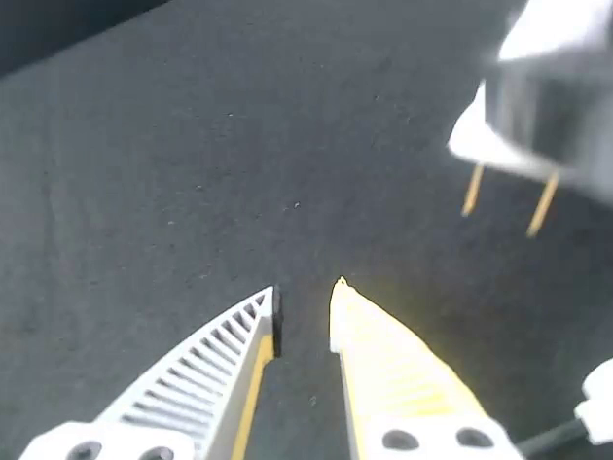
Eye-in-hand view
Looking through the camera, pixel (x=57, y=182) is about 286 mm away.
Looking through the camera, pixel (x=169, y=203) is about 257 mm away.
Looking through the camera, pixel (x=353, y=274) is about 209 mm away.
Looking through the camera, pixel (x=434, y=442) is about 73 mm away.
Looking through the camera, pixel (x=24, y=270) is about 251 mm away.
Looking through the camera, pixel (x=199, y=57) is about 330 mm away.
